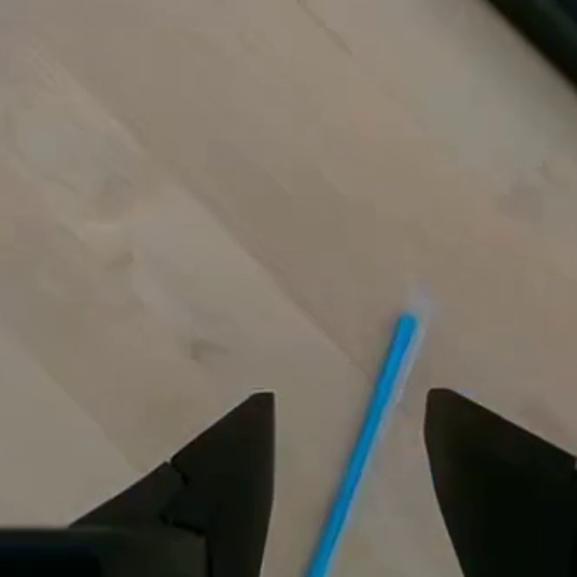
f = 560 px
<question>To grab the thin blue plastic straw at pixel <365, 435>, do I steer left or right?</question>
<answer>right</answer>
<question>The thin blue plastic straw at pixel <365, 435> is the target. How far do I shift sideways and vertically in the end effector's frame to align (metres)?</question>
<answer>0.018 right / 0.068 down</answer>
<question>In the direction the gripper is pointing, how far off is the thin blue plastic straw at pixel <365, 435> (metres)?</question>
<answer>0.098</answer>
